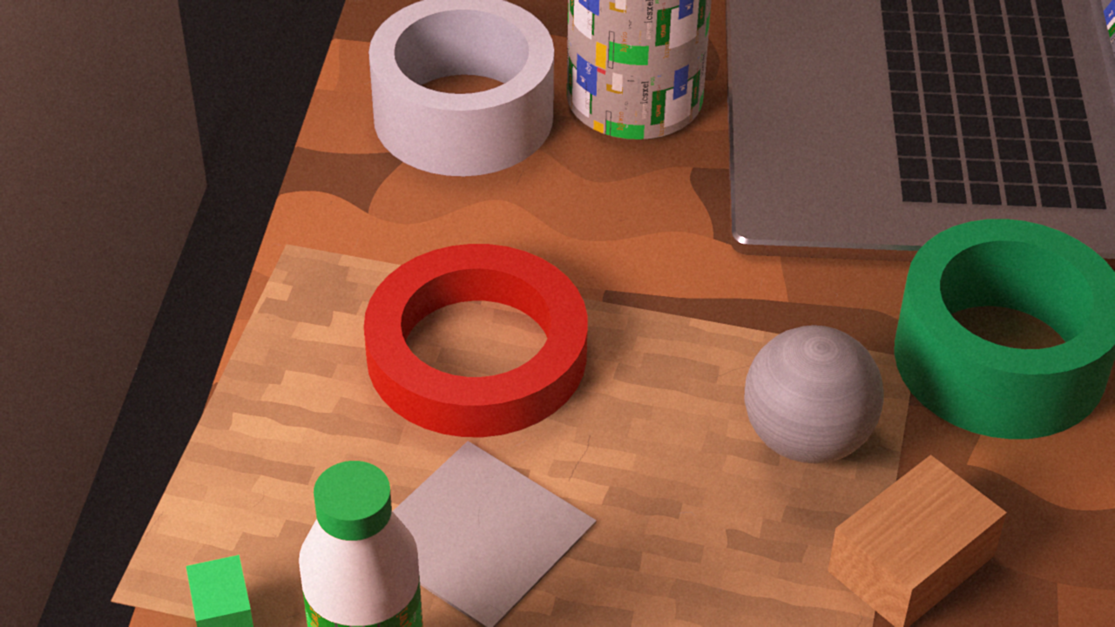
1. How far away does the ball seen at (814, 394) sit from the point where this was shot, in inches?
36.2
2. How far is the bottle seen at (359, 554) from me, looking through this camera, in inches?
30.5
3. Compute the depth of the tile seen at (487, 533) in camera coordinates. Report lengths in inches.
36.7
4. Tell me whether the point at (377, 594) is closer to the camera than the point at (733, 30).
Yes
